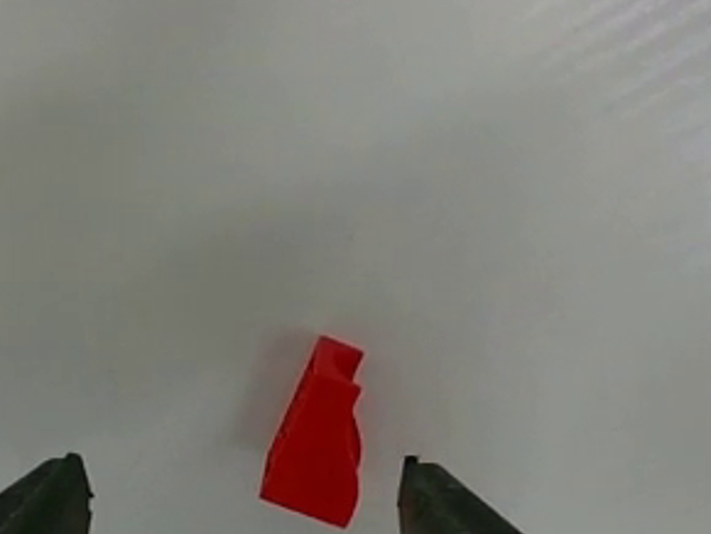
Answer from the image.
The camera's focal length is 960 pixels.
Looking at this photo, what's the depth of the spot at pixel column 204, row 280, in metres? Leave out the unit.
0.188

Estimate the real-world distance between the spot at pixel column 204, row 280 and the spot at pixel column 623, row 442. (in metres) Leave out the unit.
0.091

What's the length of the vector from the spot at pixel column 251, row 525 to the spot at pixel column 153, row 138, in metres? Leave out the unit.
0.089

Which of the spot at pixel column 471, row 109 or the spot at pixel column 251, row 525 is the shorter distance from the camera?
spot at pixel column 471, row 109

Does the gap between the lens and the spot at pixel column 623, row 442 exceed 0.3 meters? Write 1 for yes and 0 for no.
0

